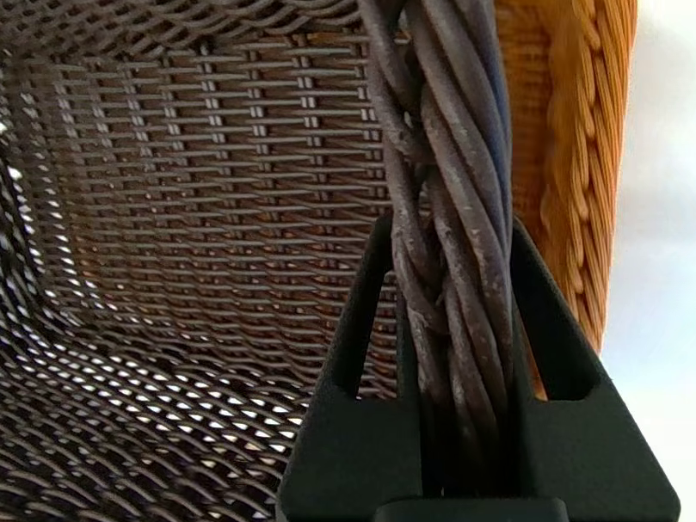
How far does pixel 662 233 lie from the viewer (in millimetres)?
278

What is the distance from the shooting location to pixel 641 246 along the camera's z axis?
28.6 centimetres

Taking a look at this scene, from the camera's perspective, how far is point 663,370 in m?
0.301

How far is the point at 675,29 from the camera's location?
24.6cm

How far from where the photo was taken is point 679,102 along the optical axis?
255 millimetres

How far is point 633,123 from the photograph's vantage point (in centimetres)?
26.9

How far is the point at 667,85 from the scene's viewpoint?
0.255 meters

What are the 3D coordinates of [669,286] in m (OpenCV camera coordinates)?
(0.173, 0.014, 0.285)

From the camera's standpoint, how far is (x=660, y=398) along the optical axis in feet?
1.010

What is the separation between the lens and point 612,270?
0.979 ft
